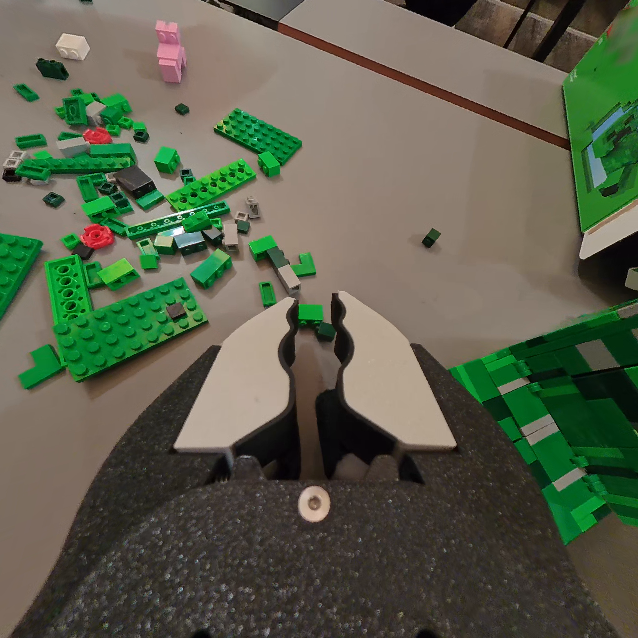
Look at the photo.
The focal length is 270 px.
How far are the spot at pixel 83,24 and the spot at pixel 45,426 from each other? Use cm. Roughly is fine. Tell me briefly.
About 36 cm apart.
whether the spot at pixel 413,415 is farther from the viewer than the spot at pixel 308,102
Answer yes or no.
No.
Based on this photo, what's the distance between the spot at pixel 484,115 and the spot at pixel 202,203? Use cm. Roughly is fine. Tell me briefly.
31 cm or so.
